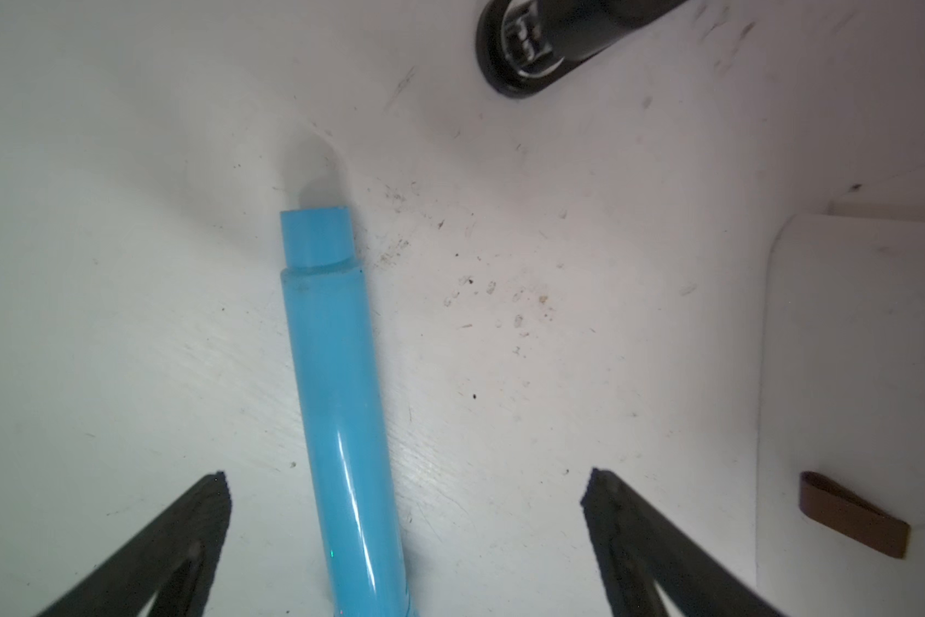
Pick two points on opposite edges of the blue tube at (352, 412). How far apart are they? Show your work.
Real size ≈ 3.0 cm
Edge pixels: (303, 420), (382, 408)
Size in the image = √((382 - 303)² + (420 - 408)²) = 80 px
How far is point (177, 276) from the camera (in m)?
0.142
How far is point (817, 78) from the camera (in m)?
0.172
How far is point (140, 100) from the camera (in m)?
0.127
